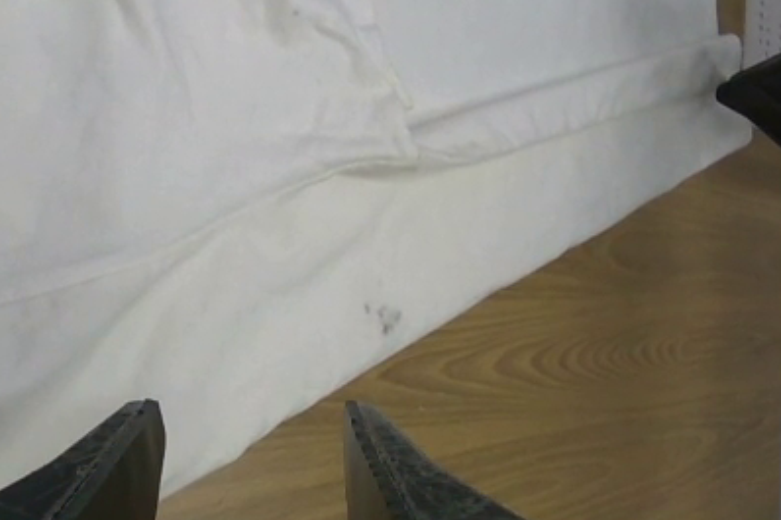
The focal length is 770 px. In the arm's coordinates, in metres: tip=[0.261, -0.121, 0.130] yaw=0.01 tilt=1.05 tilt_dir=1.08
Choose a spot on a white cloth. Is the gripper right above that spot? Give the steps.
White cloth: at (201, 134)
Where the gripper would land: (33, 381)
Gap right in the image ≈ 0.062 m
Gap up in the image ≈ 0.083 m
Image right, in the arm's axes = (cos(yaw), sin(yaw)) = (cos(0.01), sin(0.01)) = (1.000, 0.010)
Image up, in the arm's axes = (-sin(yaw), cos(yaw)) = (-0.010, 1.000)
Move = gap right × image right + gap up × image up = 0.062 × (1.000, 0.010) + 0.083 × (-0.010, 1.000) = (0.061, 0.084) m
Goal = tip + move = (0.261, -0.121) + (0.061, 0.084) = (0.322, -0.037) m
Distance to move = √(0.061² + 0.084²) = 0.104 m
Lined up (within 0.02 m)? 0.104 ≥ 0.02, so no
